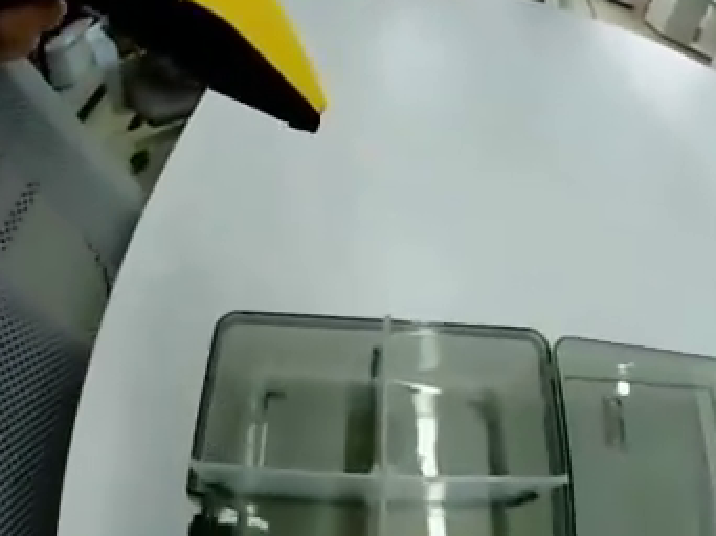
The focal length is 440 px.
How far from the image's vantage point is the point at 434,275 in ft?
0.709

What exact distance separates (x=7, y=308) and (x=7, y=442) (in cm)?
6.5

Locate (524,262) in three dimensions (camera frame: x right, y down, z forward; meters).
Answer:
(0.088, -0.005, 0.225)

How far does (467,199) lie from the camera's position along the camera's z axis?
0.827 feet

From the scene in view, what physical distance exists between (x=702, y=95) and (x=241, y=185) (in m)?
0.617

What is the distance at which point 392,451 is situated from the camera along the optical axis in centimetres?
16.2

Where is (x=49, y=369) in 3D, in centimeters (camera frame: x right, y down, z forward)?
(-16.2, 4.3, 18.7)

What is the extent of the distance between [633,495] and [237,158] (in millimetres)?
276

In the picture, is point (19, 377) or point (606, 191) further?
point (606, 191)

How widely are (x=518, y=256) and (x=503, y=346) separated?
9.3 centimetres

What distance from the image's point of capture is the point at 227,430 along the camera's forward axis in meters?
0.143

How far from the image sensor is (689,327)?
0.678ft

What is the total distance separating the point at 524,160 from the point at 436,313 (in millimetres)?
147

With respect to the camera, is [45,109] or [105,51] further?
[105,51]

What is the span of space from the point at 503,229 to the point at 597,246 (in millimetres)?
62

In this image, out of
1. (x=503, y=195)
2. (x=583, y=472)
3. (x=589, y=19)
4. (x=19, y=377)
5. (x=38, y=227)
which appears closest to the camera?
(x=583, y=472)

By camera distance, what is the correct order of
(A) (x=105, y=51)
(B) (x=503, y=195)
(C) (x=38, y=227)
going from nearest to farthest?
(C) (x=38, y=227), (B) (x=503, y=195), (A) (x=105, y=51)

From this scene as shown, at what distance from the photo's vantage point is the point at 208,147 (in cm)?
27.8

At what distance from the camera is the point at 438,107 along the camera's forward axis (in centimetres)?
31.5

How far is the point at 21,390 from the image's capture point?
0.169 metres

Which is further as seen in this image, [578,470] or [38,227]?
[38,227]

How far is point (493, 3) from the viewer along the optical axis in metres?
0.520

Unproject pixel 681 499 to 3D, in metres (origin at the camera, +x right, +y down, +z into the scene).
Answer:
(0.130, 0.085, 0.124)
